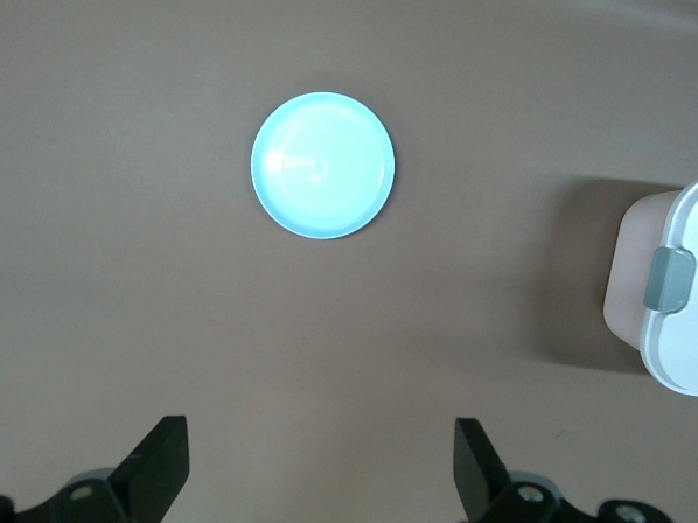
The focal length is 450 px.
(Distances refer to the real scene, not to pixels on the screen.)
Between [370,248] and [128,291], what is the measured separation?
13.58 inches

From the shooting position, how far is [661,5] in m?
0.56

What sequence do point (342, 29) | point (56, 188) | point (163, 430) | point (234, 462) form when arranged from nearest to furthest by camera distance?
point (163, 430), point (342, 29), point (56, 188), point (234, 462)

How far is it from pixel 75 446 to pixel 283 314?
0.38 m

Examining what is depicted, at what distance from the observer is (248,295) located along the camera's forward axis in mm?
629

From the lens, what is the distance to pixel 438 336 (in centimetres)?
62.7

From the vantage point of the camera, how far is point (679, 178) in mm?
590

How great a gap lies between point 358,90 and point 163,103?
0.846 ft

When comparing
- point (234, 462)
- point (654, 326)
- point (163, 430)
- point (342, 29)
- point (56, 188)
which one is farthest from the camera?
point (234, 462)

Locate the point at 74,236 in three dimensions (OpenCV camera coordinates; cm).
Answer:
(-38.3, -3.5, 62.7)

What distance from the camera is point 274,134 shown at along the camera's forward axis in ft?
1.93

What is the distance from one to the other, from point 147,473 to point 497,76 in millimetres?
600

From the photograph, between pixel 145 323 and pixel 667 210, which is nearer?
pixel 667 210

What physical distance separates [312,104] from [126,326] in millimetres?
403

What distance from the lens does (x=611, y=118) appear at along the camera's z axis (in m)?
0.58

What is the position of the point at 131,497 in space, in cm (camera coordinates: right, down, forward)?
(-5.6, 6.1, 11.3)

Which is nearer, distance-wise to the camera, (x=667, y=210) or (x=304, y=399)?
(x=667, y=210)

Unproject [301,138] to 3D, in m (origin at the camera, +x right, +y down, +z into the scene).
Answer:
(-0.061, -0.159, 0.590)

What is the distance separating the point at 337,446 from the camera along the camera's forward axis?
0.65m

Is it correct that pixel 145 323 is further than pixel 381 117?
Yes

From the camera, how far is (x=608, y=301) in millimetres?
590

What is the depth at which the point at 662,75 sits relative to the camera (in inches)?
22.64

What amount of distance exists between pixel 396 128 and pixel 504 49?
0.17 metres
